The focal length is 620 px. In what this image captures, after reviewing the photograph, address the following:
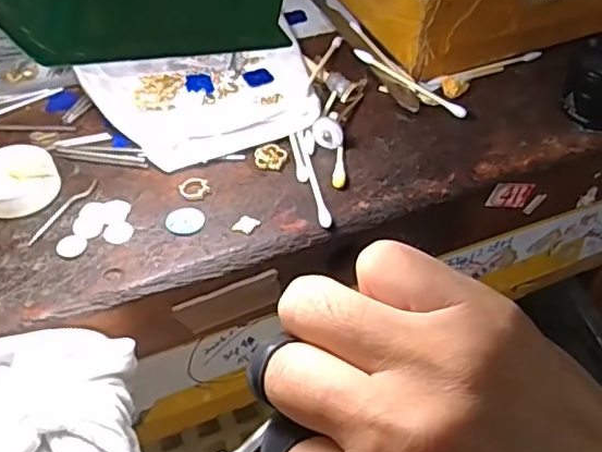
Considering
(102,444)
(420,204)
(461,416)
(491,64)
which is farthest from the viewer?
(491,64)

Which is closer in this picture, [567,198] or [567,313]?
[567,198]

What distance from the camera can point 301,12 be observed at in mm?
378

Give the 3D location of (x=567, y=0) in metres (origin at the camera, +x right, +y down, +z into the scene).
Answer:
(0.142, -0.120, 0.320)

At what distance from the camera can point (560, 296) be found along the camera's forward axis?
17.73 inches

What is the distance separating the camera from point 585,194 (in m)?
0.312

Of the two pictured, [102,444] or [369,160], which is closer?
[102,444]

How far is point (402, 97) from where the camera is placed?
12.41 inches

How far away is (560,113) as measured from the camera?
0.307m

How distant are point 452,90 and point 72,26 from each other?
0.223m

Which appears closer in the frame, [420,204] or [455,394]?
[455,394]

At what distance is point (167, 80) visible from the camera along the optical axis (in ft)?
1.082

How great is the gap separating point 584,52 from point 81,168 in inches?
9.65

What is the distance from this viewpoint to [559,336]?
18.23 inches

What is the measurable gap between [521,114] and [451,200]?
0.072 metres

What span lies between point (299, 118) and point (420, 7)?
7.7cm

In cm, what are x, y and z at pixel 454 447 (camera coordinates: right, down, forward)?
(3.6, 5.2, 14.3)

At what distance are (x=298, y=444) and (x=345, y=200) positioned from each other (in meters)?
0.124

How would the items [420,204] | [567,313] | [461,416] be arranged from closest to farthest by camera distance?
[461,416] → [420,204] → [567,313]

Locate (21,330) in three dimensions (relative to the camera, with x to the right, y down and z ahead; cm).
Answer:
(-10.0, 3.8, 23.8)

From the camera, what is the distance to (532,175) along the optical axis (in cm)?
28.6

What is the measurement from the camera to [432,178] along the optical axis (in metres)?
0.279

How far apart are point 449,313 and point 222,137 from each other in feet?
0.542
